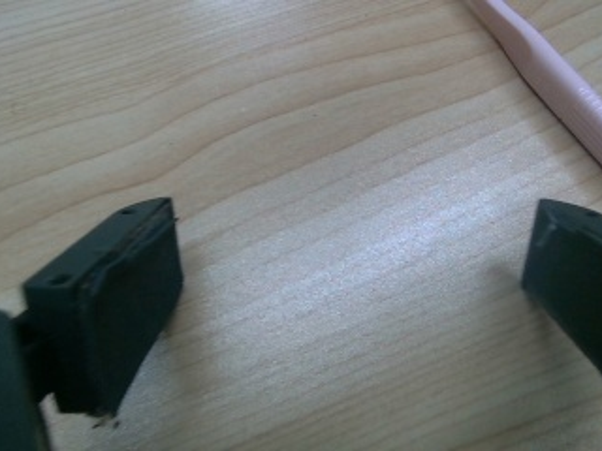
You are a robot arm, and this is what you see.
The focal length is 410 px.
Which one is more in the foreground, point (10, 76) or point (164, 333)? That's point (164, 333).
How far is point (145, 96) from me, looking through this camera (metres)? Close to 0.13 meters.
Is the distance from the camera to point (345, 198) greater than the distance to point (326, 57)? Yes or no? no
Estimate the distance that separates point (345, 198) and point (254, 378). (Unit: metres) Somewhere around 0.05 meters.
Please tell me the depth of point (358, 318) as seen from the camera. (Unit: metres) About 0.10 meters from the camera.
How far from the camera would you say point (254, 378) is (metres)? Approximately 0.09 meters.
